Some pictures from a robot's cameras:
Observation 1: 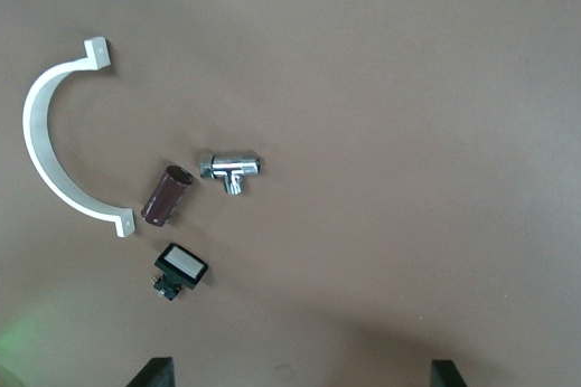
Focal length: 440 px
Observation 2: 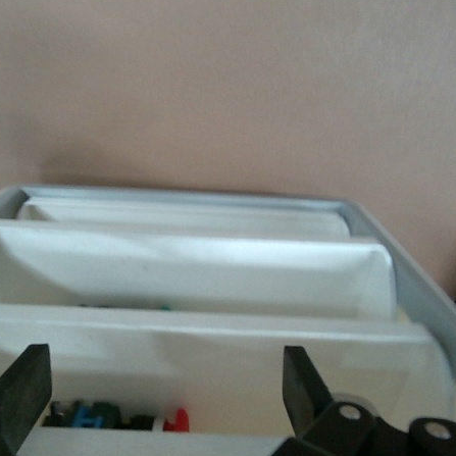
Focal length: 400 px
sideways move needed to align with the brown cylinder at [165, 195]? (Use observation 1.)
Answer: 0.156 m to the left
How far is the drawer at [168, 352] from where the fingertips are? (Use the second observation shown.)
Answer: 0.031 m
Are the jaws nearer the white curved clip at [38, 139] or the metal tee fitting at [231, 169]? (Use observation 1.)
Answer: The metal tee fitting
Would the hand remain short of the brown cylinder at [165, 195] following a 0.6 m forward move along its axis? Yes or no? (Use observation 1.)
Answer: No
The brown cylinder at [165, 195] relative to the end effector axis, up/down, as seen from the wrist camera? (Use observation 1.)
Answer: 0.063 m up
